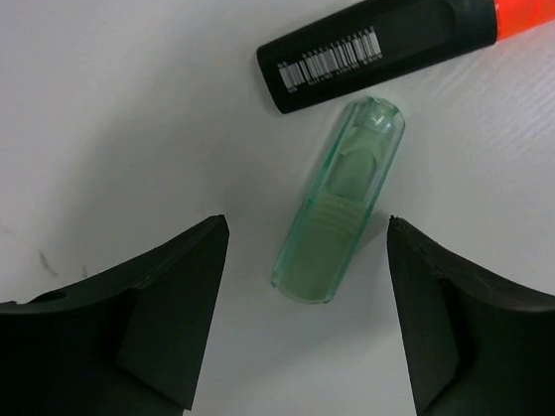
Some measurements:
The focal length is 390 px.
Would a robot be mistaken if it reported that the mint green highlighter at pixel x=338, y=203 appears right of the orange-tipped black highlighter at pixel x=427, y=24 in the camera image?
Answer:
yes
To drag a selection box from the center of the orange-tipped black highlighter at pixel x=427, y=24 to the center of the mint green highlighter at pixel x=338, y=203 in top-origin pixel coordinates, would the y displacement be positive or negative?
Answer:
positive
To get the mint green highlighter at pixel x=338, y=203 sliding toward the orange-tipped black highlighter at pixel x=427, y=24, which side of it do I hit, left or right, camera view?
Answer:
left
